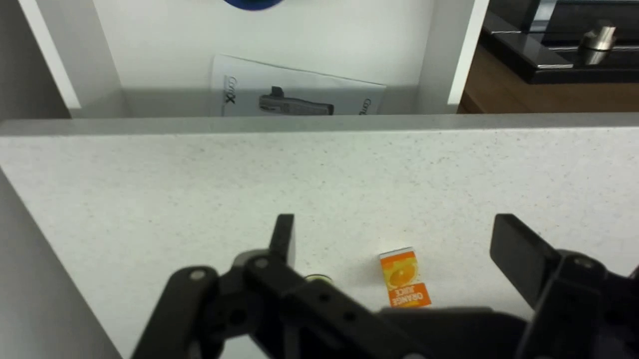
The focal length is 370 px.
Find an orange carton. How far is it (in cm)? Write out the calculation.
Position in the image: (407, 289)
Edge pixels: (385, 284), (418, 275)
Apparent size = sqrt((418 - 385)^2 + (284 - 275)^2) = 34 px
Real size ≈ 3.5 cm
Distance from the camera = focal length * real size / apparent size = 370 * 3.5 / 34 = 38.1 cm
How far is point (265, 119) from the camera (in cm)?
32.7
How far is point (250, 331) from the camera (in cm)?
11.7
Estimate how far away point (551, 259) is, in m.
0.12
